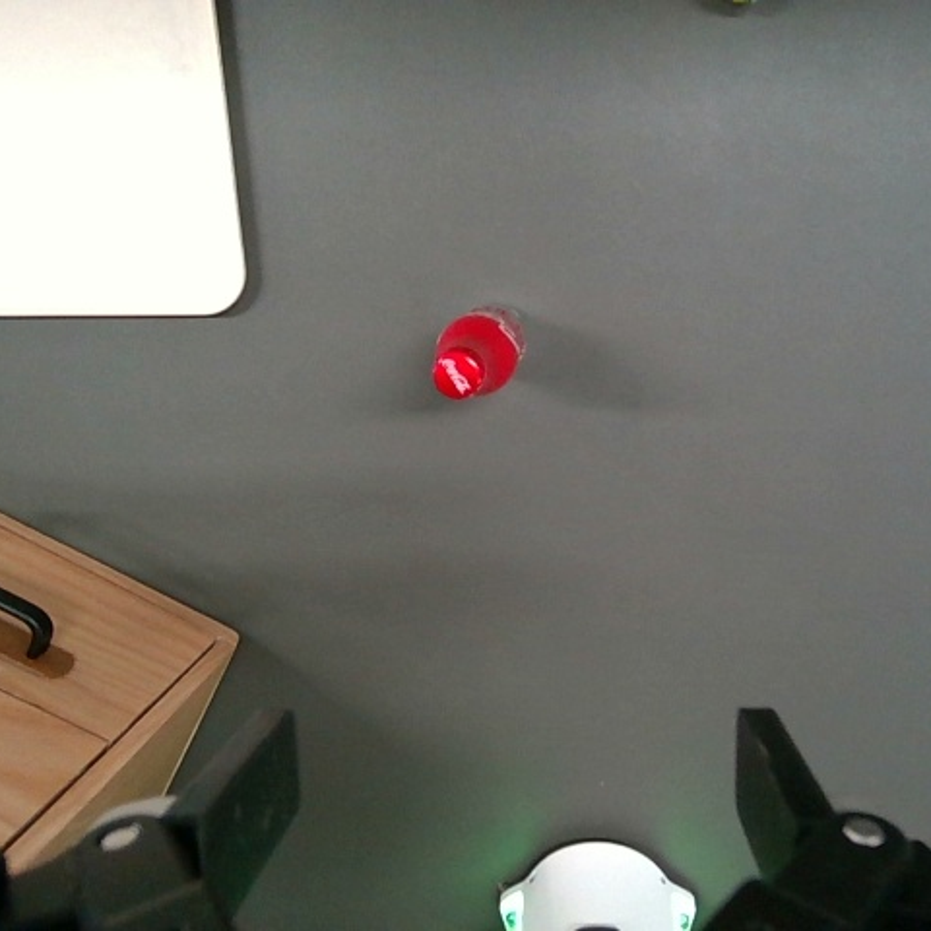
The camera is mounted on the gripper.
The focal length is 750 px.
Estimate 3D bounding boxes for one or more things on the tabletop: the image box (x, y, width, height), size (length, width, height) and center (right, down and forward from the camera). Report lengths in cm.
1. red bottle: [433, 306, 93, 94], [4.3, 4.1, 18.7], [1.6, -8.2, 49.9] cm

